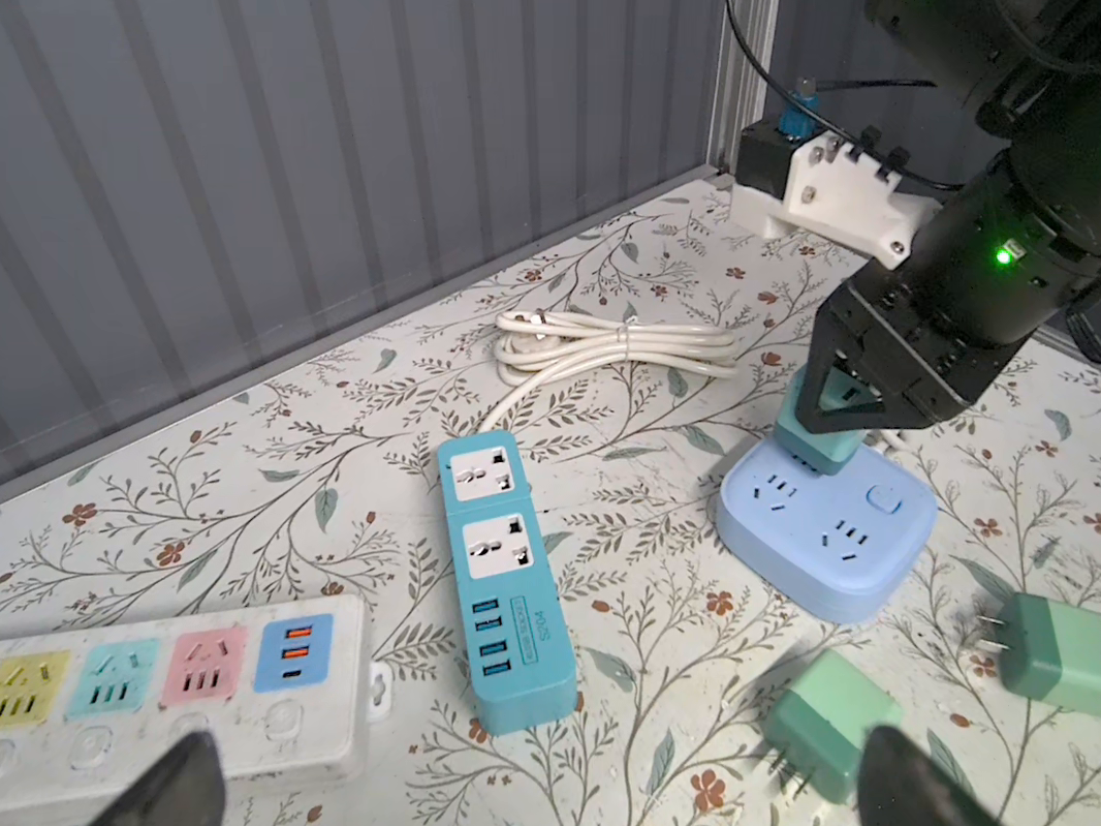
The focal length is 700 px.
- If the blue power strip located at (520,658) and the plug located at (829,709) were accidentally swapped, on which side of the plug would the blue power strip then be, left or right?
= right
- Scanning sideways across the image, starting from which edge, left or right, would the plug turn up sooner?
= right
